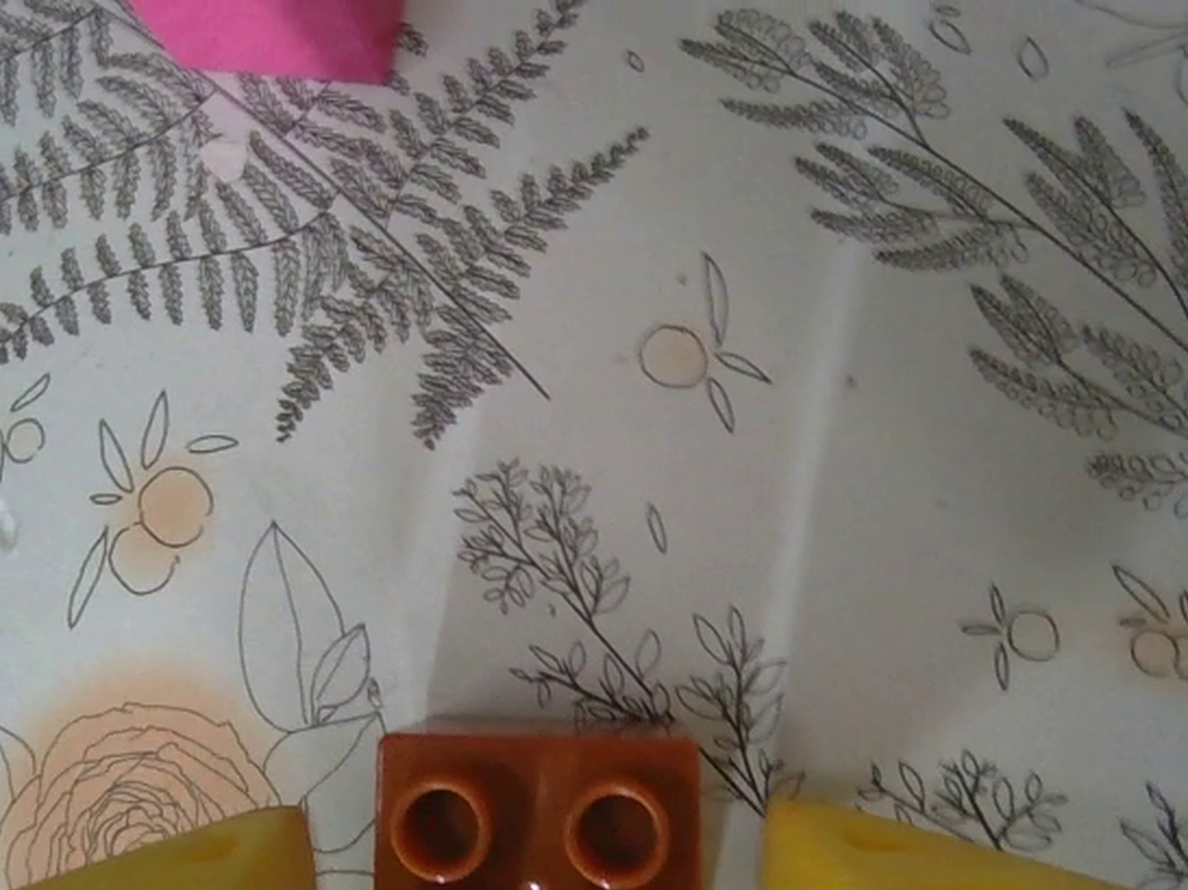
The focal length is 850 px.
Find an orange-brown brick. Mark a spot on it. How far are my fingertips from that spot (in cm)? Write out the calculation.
Where the fingertips would meet: at (539, 845), depth ≈ 9.3 cm
Orange-brown brick: at (538, 849), depth ≈ 8.0 cm
Forward = object depth - fingertip depth = 8.0 - 9.3 = -1.3 cm
Right of the fingertips ≈ 0.0 cm
Down from the fingertips ≈ -0.5 cm
Total distance = sqrt(forward^2 + right^2 + down^2) = sqrt((-1.3)^2 + 0.0^2 + (-0.5)^2) = 1.4 cm
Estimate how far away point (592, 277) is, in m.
0.108
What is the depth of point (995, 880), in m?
0.071
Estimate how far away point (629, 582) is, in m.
0.102
